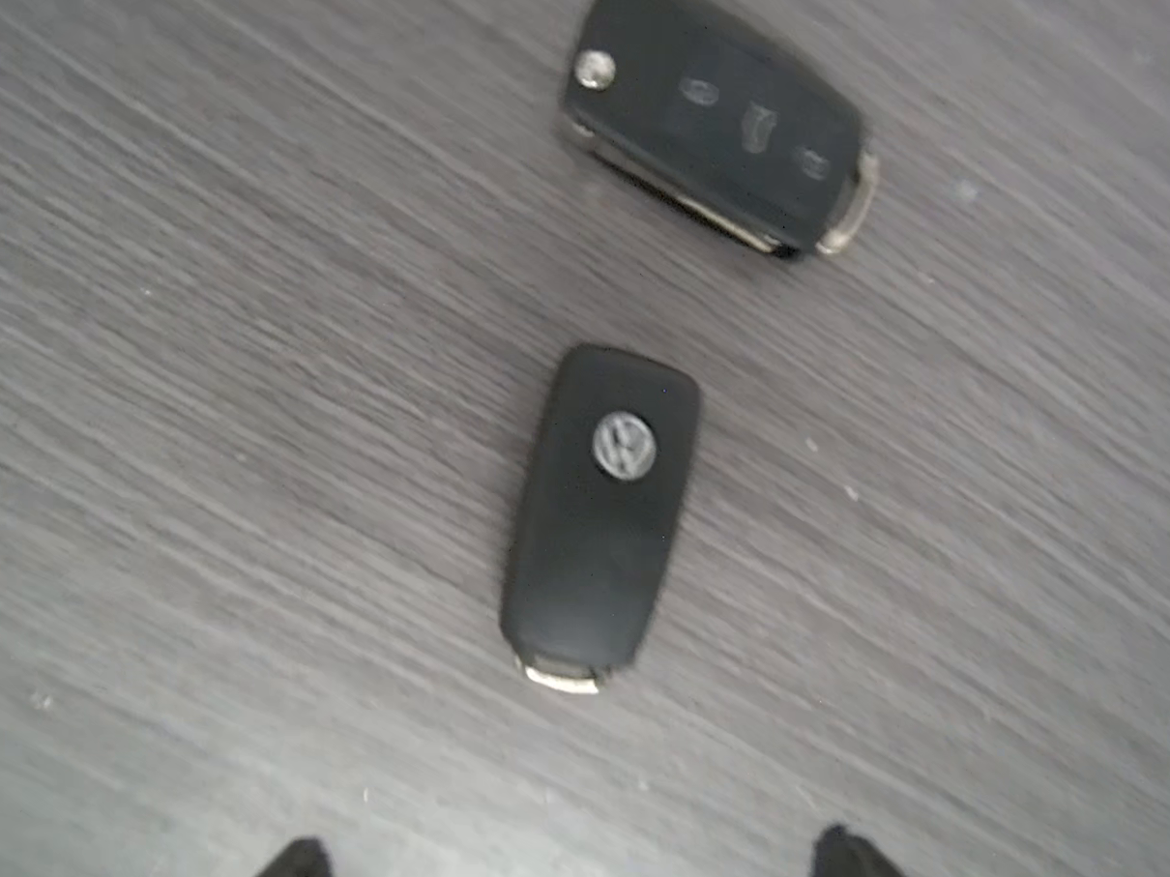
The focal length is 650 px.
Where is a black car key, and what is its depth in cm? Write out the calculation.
Position in the image: (609, 465)
Edge pixels: (556, 688), (636, 356)
Size in pixels = √((636 − 556)² + (688 − 356)²) = 342 px
True size ≈ 7.0 cm
Depth = focal length × true size / size in pixels = 650 × 7.0 / 342 = 13.3 cm
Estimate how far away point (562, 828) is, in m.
0.151
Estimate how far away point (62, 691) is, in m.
0.137
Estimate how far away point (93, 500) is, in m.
0.135
